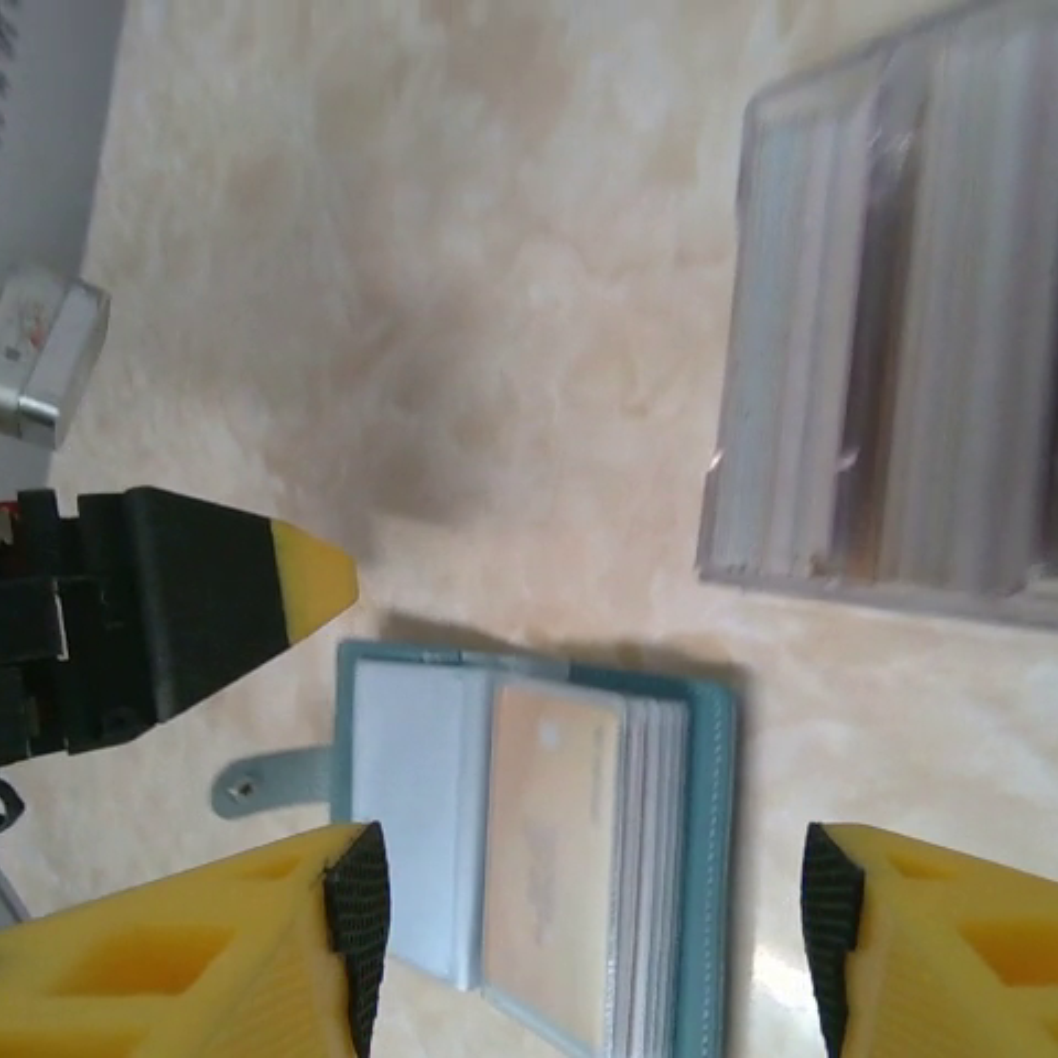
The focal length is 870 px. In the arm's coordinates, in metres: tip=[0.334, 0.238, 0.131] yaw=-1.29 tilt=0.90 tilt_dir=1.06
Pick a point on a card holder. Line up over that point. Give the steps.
Card holder: at (706, 882)
Going straight down, the gripper lands at: (971, 764)
Error right in the image: about -0.062 m
Error up in the image: about -0.032 m
Image right, in the arm's axes = (cos(yaw), sin(yaw)) = (cos(-1.29), sin(-1.29)) = (0.277, -0.961)
Image up, in the arm's axes = (-sin(yaw), cos(yaw)) = (0.961, 0.277)
Move = error right * image right + error up * image up = -0.062 * (0.277, -0.961) + (-0.032) * (0.961, 0.277) = (-0.048, 0.051) m
Goal = tip + move = (0.334, 0.238) + (-0.048, 0.051) = (0.286, 0.289) m
Length of the move = sqrt((-0.048)^2 + 0.051^2) = 0.070 m
Already lined up (within 0.02 m)? 0.070 >= 0.02, so no
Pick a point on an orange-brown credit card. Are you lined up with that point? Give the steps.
Orange-brown credit card: at (547, 849)
Going straight down, the gripper lands at: (971, 764)
Error right in the image: about -0.108 m
Error up in the image: about -0.028 m
Image right, in the arm's axes = (cos(yaw), sin(yaw)) = (cos(-1.29), sin(-1.29)) = (0.277, -0.961)
Image up, in the arm's axes = (-sin(yaw), cos(yaw)) = (0.961, 0.277)
Move = error right * image right + error up * image up = -0.108 * (0.277, -0.961) + (-0.028) * (0.961, 0.277) = (-0.057, 0.096) m
Goal = tip + move = (0.334, 0.238) + (-0.057, 0.096) = (0.277, 0.334) m
Length of the move = sqrt((-0.057)^2 + 0.096^2) = 0.112 m
Lined up (within 0.02 m)? 0.112 >= 0.02, so no
